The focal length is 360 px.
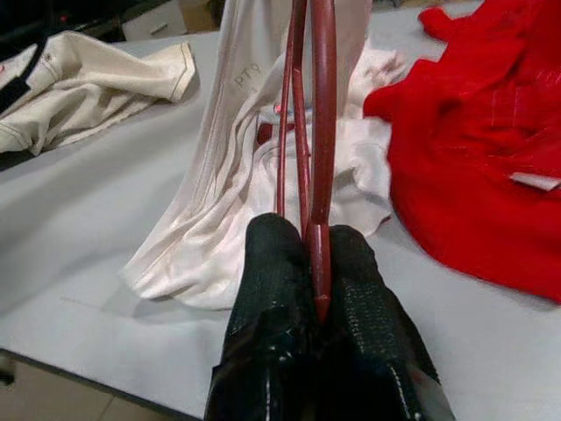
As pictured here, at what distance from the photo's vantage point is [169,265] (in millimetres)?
229

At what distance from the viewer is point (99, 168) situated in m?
0.380

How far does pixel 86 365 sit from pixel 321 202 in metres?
0.198

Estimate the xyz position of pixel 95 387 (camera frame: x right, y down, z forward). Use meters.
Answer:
(-0.097, 0.095, 0.193)

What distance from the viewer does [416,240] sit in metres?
0.223

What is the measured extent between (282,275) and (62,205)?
0.338 metres

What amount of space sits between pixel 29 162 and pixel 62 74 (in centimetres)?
12.4

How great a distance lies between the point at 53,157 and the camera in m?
0.424

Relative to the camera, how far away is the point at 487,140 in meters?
0.261

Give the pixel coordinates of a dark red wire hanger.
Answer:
[323,132]

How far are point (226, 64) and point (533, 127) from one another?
0.222 metres

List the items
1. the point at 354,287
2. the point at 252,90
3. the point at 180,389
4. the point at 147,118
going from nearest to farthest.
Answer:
1. the point at 354,287
2. the point at 180,389
3. the point at 252,90
4. the point at 147,118

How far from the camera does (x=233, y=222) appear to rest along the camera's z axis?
0.242 metres

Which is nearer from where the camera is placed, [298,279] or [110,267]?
[298,279]

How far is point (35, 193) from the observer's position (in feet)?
1.205

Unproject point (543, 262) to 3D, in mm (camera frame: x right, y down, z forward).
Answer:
(142, 29, 192)

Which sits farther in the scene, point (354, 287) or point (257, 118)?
point (257, 118)

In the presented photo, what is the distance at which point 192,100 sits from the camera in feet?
1.556
